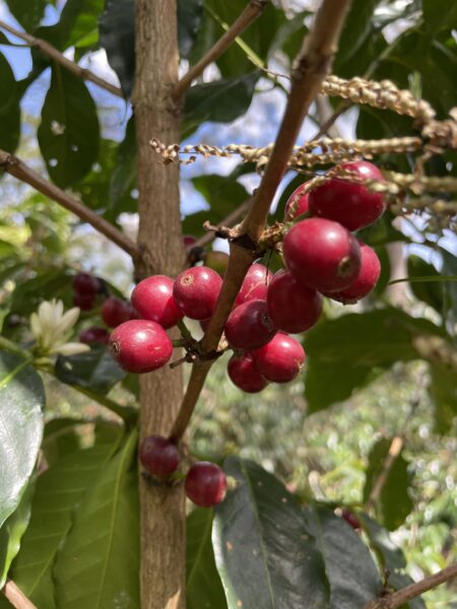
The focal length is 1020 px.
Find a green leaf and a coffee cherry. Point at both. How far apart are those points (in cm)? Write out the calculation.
Green leaf: at (357, 351), depth ≈ 39.3 cm
Coffee cherry: at (322, 255), depth ≈ 20.7 cm
Gap in the image plane ≈ 4.2 cm
Depth gap = 39.3 − 20.7 = 18.6 cm
Straight-line distance = √(gap in the image plane² + depth gap²) = √(4.2² + 18.6²) = 19.1 cm
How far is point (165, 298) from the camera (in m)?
0.24
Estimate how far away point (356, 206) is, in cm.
21.4
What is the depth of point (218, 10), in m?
0.35
